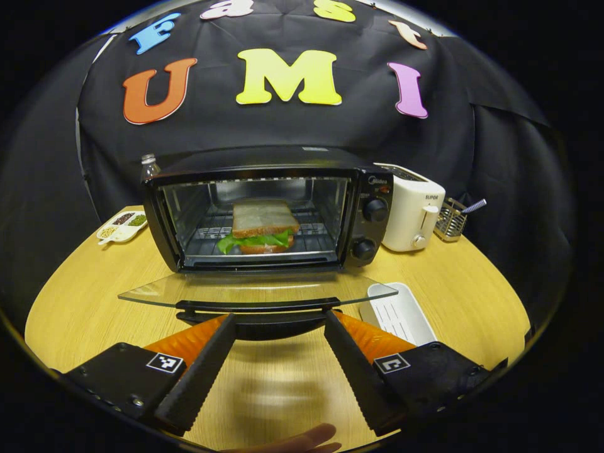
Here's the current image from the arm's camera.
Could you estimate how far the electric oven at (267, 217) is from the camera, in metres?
0.302 m
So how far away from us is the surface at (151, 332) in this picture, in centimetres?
17.8 cm
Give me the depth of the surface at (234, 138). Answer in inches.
21.0 in
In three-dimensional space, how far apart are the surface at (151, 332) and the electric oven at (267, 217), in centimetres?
26.4 cm
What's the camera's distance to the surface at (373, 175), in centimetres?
22.4 cm
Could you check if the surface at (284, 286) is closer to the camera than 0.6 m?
yes
